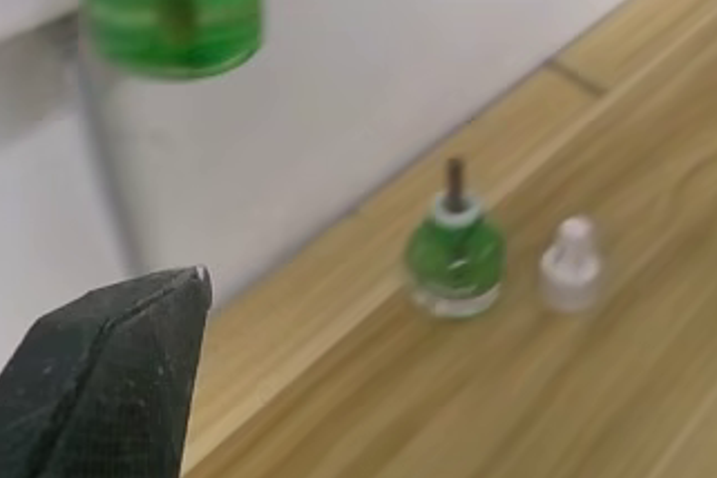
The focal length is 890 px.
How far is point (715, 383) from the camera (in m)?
0.36
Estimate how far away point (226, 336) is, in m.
0.40
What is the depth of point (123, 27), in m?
0.20
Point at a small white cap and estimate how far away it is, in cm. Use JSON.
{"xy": [566, 264], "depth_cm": 38.4}
